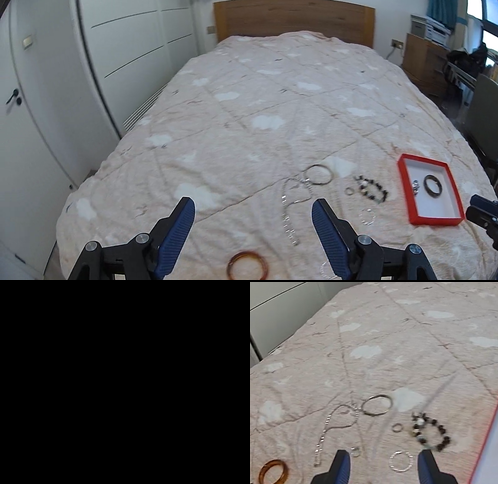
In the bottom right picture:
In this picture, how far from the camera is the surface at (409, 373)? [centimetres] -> Around 52.4 cm
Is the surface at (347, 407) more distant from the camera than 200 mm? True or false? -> True
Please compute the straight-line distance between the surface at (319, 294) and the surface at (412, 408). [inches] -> Around 56.6 in
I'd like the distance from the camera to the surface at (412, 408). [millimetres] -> Around 426 mm
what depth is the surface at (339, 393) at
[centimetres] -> Around 52.4 cm
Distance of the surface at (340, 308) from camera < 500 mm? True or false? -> False
